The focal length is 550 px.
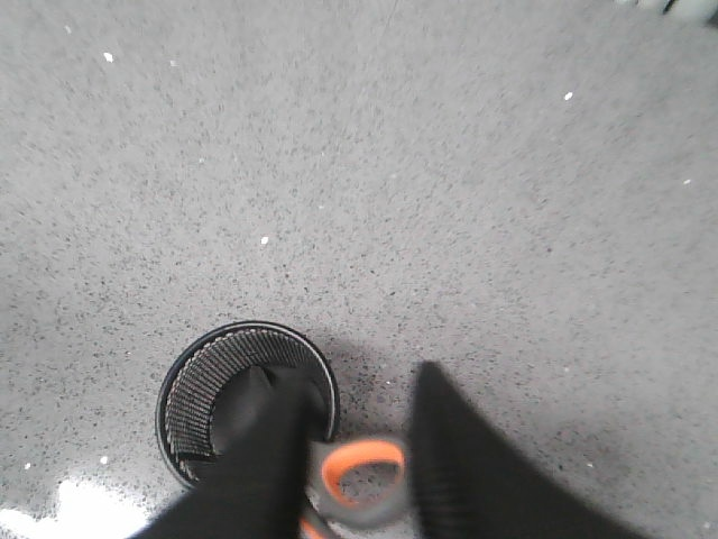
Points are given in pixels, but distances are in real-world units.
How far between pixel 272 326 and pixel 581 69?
369mm

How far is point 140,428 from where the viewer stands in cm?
36.0

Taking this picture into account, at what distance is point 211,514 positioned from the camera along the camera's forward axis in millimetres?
66

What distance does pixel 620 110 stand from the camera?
46.9 cm

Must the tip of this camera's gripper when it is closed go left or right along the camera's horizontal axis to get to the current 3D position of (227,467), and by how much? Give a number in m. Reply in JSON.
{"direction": "left", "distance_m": 0.020}

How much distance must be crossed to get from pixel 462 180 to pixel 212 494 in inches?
15.42

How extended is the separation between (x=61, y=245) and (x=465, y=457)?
0.40m

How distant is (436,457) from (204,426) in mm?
271

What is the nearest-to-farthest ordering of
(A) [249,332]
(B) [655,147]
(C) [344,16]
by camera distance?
(A) [249,332] → (B) [655,147] → (C) [344,16]

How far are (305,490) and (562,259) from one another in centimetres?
31.3

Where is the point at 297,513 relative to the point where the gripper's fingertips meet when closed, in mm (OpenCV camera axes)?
(-19, 39, 35)

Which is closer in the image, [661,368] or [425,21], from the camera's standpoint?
[661,368]

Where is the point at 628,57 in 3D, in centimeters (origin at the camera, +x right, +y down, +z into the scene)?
(23.5, -17.7, 49.0)

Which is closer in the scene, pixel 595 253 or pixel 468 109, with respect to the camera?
pixel 595 253

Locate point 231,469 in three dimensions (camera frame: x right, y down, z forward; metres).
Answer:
(-0.019, 0.030, 0.079)

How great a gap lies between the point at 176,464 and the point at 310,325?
0.479 ft

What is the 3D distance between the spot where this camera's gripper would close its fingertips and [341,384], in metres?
0.26

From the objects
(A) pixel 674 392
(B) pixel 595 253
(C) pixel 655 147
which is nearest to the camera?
(A) pixel 674 392

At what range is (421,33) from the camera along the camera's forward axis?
0.49 m

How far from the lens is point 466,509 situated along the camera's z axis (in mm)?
93

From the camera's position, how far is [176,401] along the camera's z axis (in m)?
0.28

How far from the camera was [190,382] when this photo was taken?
11.70 inches

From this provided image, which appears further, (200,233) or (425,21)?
(425,21)

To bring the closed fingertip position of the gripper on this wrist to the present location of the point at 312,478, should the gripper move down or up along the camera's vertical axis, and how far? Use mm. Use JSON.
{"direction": "down", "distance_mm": 55}

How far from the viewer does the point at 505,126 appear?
460 mm

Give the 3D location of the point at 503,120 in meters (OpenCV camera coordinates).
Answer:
(0.117, -0.115, 0.462)

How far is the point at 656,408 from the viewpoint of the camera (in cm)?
37.6
